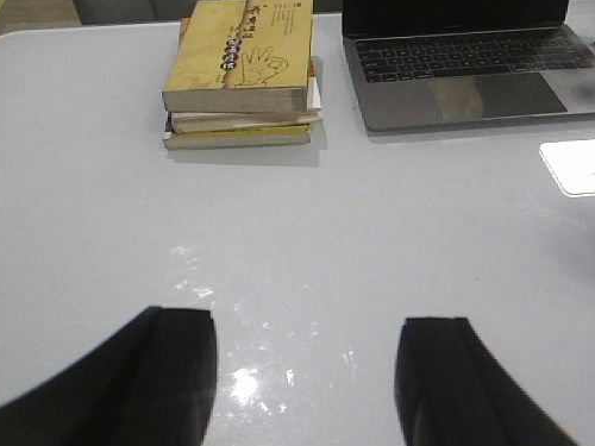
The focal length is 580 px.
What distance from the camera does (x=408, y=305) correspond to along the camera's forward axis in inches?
18.13

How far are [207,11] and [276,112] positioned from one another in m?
0.202

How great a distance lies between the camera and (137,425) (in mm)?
84

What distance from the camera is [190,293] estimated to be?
1.567 ft

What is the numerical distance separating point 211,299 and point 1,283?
0.578 feet

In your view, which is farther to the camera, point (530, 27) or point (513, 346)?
point (530, 27)

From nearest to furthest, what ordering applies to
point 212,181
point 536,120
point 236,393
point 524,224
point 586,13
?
point 236,393, point 524,224, point 212,181, point 536,120, point 586,13

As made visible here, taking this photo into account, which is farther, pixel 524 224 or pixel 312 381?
pixel 524 224

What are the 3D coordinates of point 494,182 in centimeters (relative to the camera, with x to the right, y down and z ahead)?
(19.1, -3.9, 56.3)

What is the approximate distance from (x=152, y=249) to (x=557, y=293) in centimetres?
34.0

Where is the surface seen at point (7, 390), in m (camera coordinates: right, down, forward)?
(-0.204, 0.118, 0.421)

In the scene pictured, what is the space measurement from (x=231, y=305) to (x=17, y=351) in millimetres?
160

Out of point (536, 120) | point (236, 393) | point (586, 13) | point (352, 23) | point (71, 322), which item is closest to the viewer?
point (236, 393)

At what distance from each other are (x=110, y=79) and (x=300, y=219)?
1.131 ft

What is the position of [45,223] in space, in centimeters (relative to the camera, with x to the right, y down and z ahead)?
(-23.0, 0.0, 54.3)

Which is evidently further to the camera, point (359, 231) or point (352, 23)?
point (352, 23)

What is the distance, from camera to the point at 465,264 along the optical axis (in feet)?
1.604

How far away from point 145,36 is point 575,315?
0.639 m

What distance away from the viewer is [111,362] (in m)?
0.092

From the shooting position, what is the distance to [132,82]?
0.717 meters

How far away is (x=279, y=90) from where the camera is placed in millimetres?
578

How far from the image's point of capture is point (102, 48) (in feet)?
2.562

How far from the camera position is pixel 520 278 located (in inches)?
18.76
